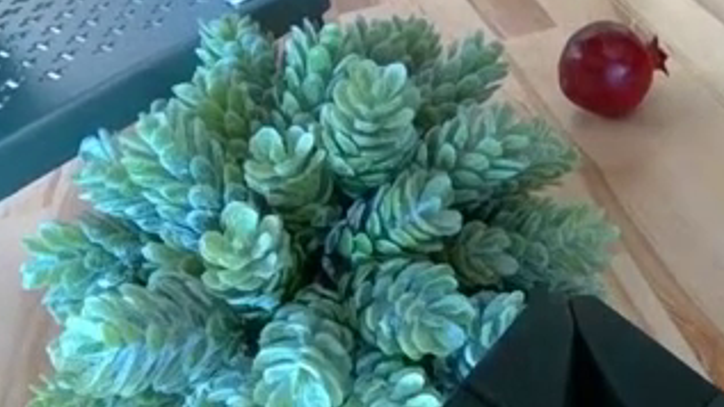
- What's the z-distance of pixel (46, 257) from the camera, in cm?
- 19.4 centimetres
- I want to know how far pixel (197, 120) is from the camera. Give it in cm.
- 17.6 centimetres
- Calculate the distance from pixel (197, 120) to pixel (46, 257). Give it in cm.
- 5.3 centimetres
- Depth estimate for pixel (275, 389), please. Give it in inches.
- 6.0 inches
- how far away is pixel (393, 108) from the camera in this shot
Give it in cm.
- 15.8 centimetres
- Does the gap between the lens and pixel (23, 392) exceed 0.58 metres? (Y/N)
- N
